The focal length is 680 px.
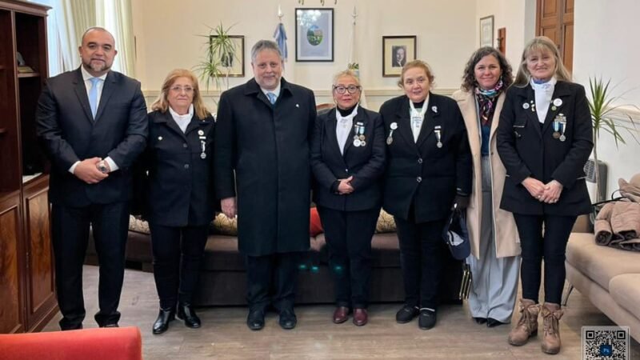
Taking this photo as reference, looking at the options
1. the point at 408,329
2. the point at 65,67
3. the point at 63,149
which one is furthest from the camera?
the point at 65,67

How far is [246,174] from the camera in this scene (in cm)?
354

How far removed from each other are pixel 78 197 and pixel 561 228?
230 cm

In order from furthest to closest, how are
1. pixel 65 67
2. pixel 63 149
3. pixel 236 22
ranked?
pixel 236 22 → pixel 65 67 → pixel 63 149

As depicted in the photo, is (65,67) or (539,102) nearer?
(539,102)

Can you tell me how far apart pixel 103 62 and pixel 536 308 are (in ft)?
8.00

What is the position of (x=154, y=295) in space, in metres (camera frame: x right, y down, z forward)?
(-1.04, 0.72, 4.28)

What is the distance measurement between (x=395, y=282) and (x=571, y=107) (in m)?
1.43

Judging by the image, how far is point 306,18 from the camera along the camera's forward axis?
9.14m

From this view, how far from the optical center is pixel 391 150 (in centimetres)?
356

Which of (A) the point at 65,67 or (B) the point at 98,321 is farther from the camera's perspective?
(A) the point at 65,67

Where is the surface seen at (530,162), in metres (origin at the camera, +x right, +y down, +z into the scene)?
(1.01, -0.09, 3.28)

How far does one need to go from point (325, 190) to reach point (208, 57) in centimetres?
591

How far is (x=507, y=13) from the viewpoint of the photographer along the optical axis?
776 centimetres

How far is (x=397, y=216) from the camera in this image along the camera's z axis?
3.59 metres

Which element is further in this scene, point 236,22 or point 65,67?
point 236,22

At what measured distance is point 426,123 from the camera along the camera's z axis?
3.50m

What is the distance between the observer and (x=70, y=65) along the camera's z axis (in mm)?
5156

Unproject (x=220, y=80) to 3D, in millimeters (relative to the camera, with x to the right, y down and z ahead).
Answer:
(-1313, -1313, 9023)

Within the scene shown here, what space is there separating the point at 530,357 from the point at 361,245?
1008mm

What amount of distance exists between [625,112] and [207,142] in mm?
3216

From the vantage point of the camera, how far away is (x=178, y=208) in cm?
347

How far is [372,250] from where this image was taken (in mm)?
3975
